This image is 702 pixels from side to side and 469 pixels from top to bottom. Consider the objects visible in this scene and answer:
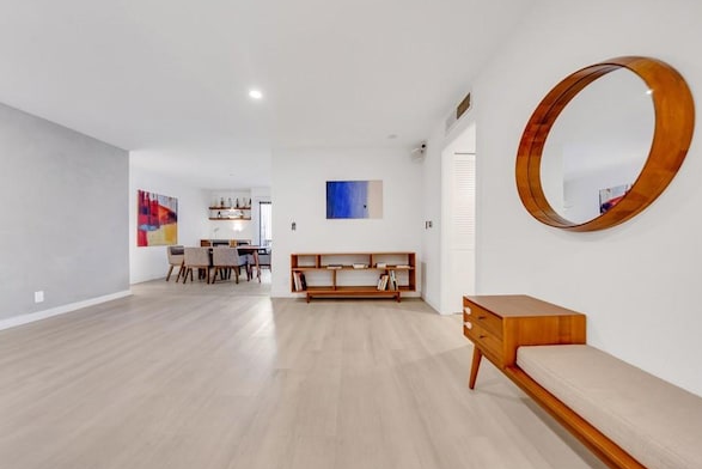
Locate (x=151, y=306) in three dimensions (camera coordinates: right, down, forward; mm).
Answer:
(-2914, 1061, 4154)

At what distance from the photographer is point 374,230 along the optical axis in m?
4.69

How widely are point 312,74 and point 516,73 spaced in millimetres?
1629

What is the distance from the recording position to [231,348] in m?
2.57

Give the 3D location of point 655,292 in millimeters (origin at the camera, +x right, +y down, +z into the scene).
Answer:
(1188, 227, 1086)

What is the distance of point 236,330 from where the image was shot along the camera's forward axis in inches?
121

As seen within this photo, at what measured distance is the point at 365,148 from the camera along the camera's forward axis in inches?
185

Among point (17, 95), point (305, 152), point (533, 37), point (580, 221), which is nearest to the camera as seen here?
point (580, 221)

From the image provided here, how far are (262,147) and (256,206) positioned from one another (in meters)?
4.70

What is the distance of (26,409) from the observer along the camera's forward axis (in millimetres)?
1653

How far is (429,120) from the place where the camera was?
3.57 m

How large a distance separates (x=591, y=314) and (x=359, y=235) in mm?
3513

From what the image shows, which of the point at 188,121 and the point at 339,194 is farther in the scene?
the point at 339,194

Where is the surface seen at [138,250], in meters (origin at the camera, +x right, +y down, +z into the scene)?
(-4.87, 0.38, 6.55)

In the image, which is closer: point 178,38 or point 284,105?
point 178,38

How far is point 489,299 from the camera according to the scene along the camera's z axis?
1760 millimetres

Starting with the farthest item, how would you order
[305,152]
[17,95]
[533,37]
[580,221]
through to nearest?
1. [305,152]
2. [17,95]
3. [533,37]
4. [580,221]

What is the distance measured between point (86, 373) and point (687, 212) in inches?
137

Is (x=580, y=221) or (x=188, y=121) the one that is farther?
(x=188, y=121)

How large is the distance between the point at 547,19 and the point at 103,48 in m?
3.13

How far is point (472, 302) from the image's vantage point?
5.63 feet

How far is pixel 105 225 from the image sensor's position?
4506mm

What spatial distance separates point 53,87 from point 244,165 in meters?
3.20
